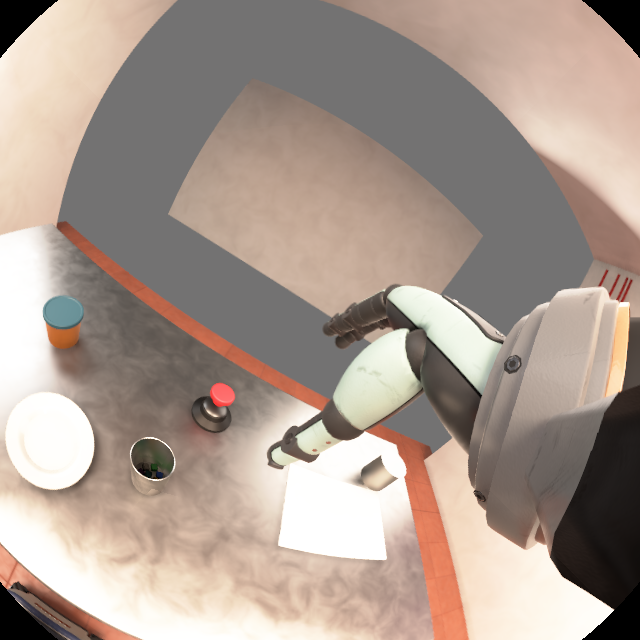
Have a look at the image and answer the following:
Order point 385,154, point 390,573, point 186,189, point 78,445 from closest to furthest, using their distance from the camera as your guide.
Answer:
1. point 78,445
2. point 390,573
3. point 385,154
4. point 186,189

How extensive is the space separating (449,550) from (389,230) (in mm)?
4248

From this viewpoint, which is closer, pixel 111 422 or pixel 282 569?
pixel 282 569

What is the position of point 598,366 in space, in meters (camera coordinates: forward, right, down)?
(0.021, 0.044, 0.007)

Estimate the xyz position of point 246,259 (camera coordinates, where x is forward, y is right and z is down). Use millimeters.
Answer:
(4013, -1244, -1024)

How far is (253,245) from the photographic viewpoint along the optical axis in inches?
154.31

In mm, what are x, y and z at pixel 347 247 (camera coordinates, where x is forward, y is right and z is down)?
(3900, 445, -1172)

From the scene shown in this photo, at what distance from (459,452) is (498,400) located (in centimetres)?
270.8

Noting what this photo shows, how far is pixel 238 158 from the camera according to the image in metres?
3.34

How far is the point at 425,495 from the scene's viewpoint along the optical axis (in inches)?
71.64

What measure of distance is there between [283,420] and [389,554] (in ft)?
1.51

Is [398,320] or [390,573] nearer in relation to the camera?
[398,320]

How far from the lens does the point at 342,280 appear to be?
4117 millimetres

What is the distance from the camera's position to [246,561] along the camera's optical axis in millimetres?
266

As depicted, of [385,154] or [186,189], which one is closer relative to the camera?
[385,154]

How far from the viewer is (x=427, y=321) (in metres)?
0.08

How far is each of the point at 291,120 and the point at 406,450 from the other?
15.936ft

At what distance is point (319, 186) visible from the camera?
352.8 centimetres

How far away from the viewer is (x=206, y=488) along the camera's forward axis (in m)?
0.35

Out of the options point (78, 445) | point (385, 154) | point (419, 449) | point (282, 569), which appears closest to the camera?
point (78, 445)

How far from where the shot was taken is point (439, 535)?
1.42 m

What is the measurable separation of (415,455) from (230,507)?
258.0 centimetres

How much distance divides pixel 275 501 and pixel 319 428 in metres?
0.46
